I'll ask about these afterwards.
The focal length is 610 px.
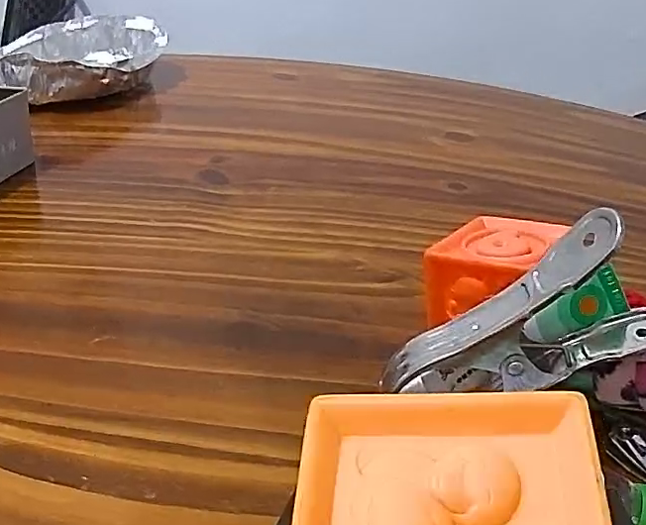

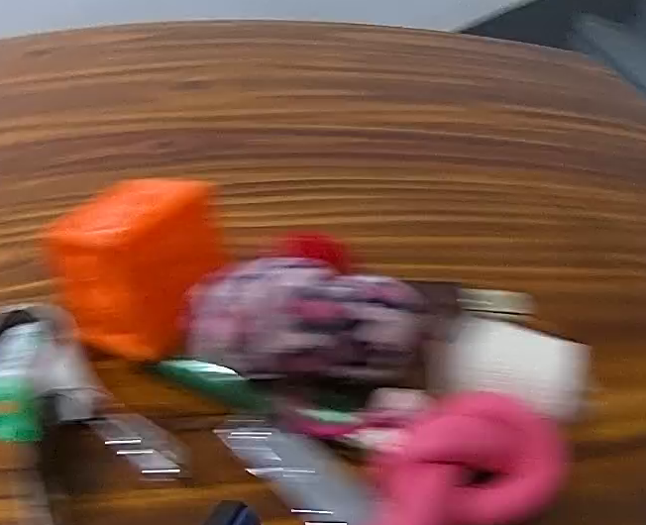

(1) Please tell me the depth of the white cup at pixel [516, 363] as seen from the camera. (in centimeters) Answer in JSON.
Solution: {"result_cm": 21.0}
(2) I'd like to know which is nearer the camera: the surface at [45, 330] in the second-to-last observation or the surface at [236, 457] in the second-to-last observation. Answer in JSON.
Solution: {"result": "surface at [236, 457] in the second-to-last observation"}
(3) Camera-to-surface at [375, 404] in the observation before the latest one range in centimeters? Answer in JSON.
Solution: {"result_cm": 10.9}
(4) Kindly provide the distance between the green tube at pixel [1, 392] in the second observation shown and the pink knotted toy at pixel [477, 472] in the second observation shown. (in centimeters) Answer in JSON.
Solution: {"result_cm": 16.6}
